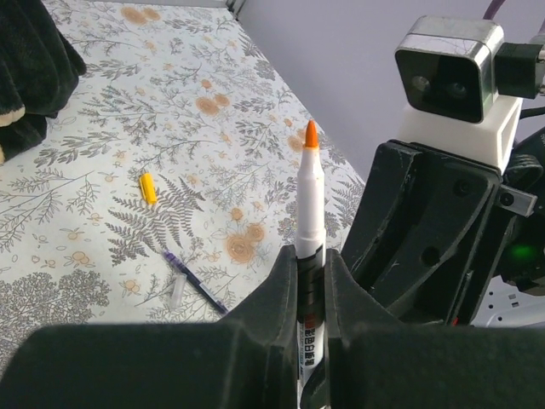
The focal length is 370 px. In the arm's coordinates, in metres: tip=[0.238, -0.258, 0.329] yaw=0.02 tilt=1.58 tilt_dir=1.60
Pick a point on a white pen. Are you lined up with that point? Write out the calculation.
White pen: at (309, 185)
Spot straight below the gripper: (118, 404)
Offset right in the picture ≈ -0.027 m, after correcting for the viewing angle (in raw pixels, the point is right of the landing spot)
Offset up in the picture ≈ -0.004 m
Picture right, in the arm's axes = (cos(yaw), sin(yaw)) = (cos(0.02), sin(0.02)) = (1.000, 0.020)
Picture up, in the arm's axes = (-sin(yaw), cos(yaw)) = (-0.020, 1.000)
Move = offset right * picture right + offset up * picture up = -0.027 * (1.000, 0.020) + (-0.004) * (-0.020, 1.000) = (-0.027, -0.005) m
New position = tip + move = (0.238, -0.258) + (-0.027, -0.005) = (0.211, -0.263) m
Length of the move = sqrt((-0.027)^2 + (-0.005)^2) = 0.027 m
Lined up (within 0.02 m)? 0.027 >= 0.02, so no
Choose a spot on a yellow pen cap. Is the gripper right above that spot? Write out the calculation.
Yellow pen cap: at (146, 179)
Spot straight below the gripper: (118, 404)
Offset right in the picture ≈ -0.056 m, after correcting for the viewing angle (in raw pixels, the point is right of the landing spot)
Offset up in the picture ≈ 0.254 m
Picture right, in the arm's axes = (cos(yaw), sin(yaw)) = (cos(0.02), sin(0.02)) = (1.000, 0.020)
Picture up, in the arm's axes = (-sin(yaw), cos(yaw)) = (-0.020, 1.000)
Move = offset right * picture right + offset up * picture up = -0.056 * (1.000, 0.020) + 0.254 * (-0.020, 1.000) = (-0.061, 0.253) m
New position = tip + move = (0.238, -0.258) + (-0.061, 0.253) = (0.177, -0.005) m
Length of the move = sqrt((-0.061)^2 + 0.253^2) = 0.260 m
Lined up (within 0.02 m)? 0.260 >= 0.02, so no
